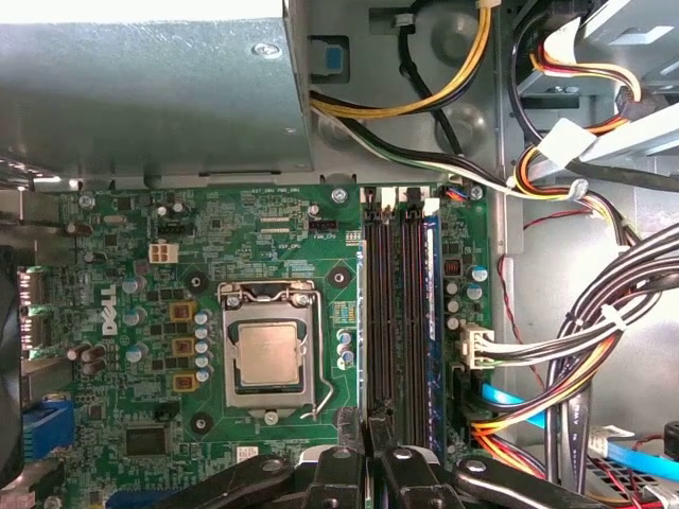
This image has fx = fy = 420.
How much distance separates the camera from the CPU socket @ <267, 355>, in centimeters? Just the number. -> 21.7
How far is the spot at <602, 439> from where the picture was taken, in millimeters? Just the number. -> 191
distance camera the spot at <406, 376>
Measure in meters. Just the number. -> 0.218
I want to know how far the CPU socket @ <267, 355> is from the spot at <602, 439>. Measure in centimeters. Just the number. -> 16.3
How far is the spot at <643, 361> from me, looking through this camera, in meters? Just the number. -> 0.250
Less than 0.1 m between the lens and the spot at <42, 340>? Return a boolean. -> False
